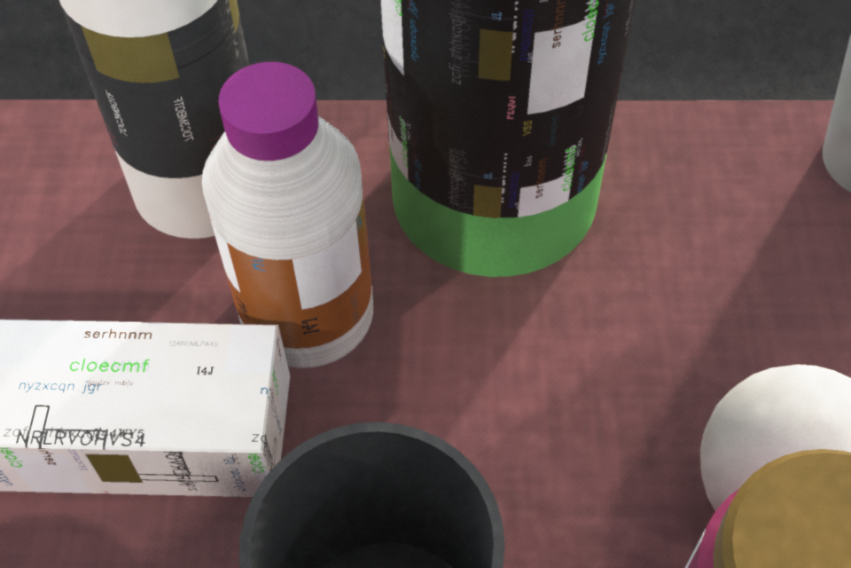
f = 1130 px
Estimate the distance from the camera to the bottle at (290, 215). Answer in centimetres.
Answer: 36.5 centimeters.
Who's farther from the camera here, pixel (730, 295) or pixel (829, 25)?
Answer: Farther: pixel (829, 25)
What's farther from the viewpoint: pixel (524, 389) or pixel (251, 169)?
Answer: My answer is pixel (524, 389).
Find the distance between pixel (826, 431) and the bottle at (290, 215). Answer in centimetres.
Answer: Looks like 18.2 centimeters.
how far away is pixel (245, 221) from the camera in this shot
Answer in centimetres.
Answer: Roughly 36.7 centimeters from the viewpoint.
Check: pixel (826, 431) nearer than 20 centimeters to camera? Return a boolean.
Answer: false
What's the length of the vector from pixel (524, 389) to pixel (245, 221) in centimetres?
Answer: ~13.2 centimeters
